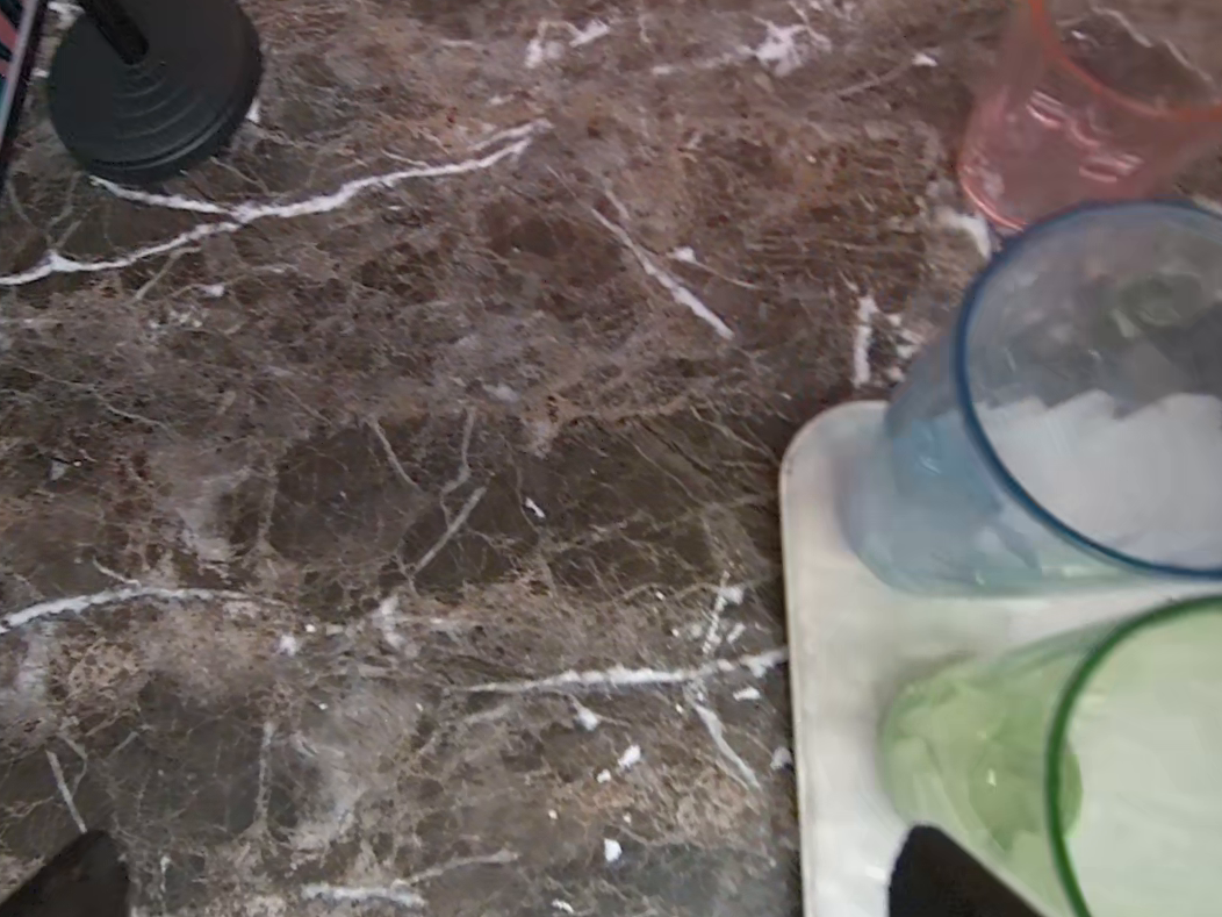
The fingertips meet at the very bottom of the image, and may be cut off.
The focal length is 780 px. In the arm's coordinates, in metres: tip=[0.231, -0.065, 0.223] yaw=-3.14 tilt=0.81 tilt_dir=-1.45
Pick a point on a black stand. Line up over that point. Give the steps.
Black stand: at (153, 77)
Going straight down, the gripper lands at: (558, 767)
Gap right in the image: about -0.194 m
Gap up in the image: about 0.302 m
Image right, in the arm's axes = (cos(yaw), sin(yaw)) = (cos(-3.14), sin(-3.14)) = (-1.000, -0.002)
Image up, in the arm's axes = (-sin(yaw), cos(yaw)) = (0.002, -1.000)
Move = gap right * image right + gap up * image up = -0.194 * (-1.000, -0.002) + 0.302 * (0.002, -1.000) = (0.195, -0.302) m
New position = tip + move = (0.231, -0.065) + (0.195, -0.302) = (0.426, -0.367) m
Distance to move = sqrt(0.195^2 + (-0.302)^2) = 0.359 m
Lined up already (within 0.02 m)? 0.359 >= 0.02, so no
